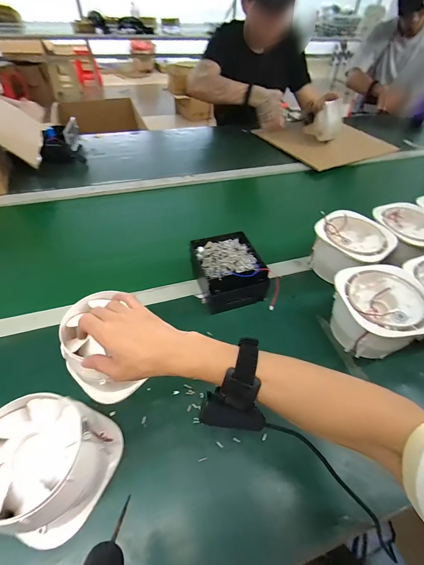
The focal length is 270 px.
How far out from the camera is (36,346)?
49.8cm

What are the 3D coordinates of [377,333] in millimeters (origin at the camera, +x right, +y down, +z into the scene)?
(234, 72, 380)

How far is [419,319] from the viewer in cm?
39.7

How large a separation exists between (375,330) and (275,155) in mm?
1012

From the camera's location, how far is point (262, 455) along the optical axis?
0.367 metres

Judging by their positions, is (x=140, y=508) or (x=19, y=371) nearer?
(x=140, y=508)

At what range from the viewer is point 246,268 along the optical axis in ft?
1.651

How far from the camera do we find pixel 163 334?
29.7 cm

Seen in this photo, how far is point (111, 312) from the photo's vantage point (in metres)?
0.330

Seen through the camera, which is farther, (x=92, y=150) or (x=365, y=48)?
(x=365, y=48)

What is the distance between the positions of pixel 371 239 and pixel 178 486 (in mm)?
541

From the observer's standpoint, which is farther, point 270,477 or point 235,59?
point 235,59

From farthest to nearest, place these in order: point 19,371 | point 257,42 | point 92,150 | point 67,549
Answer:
point 257,42 → point 92,150 → point 19,371 → point 67,549

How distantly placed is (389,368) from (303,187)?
50.84 inches

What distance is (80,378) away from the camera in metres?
0.397

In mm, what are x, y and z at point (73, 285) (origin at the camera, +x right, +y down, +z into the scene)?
(-554, 11, 1074)

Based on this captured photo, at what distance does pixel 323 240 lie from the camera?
0.535 meters

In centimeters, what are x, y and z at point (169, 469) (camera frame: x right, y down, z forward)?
(-5.8, 25.2, 36.1)

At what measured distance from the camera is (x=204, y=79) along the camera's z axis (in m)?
1.053

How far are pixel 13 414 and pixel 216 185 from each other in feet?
5.536

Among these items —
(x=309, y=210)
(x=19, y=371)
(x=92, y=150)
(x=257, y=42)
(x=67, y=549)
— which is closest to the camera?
(x=67, y=549)

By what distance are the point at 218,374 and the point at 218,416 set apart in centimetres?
6.4

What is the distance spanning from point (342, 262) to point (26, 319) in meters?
0.606
